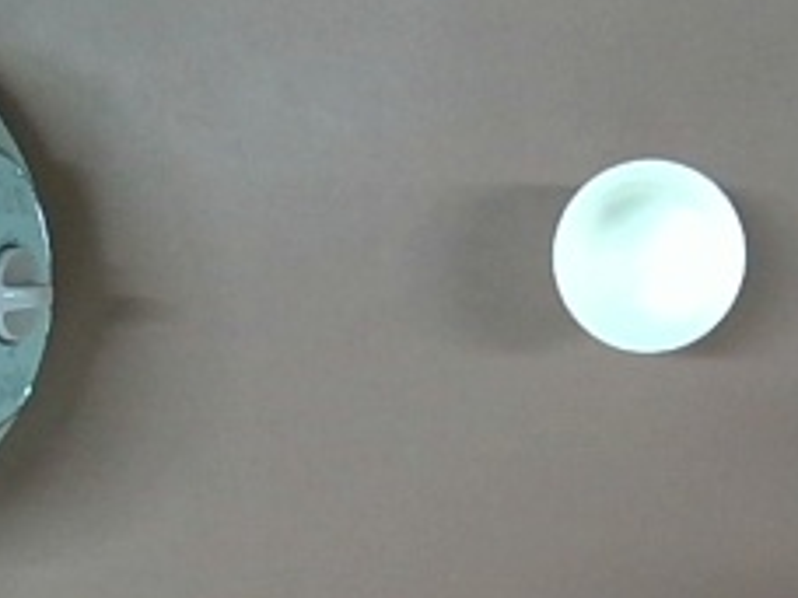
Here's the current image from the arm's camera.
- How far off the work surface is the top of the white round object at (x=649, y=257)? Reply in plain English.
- The top of the white round object at (x=649, y=257) is 0.077 metres above the work surface.
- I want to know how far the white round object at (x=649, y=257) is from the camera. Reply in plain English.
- The z-distance from the camera to the white round object at (x=649, y=257) is 0.570 metres.
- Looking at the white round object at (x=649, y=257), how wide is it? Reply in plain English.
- A grasp on the white round object at (x=649, y=257) requires a jaw opening of about 0.077 metres.
